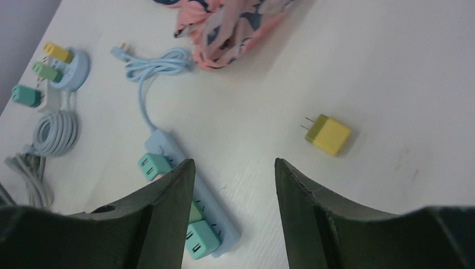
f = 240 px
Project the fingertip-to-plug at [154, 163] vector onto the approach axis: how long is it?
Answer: roughly 10.7 centimetres
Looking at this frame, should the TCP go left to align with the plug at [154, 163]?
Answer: yes
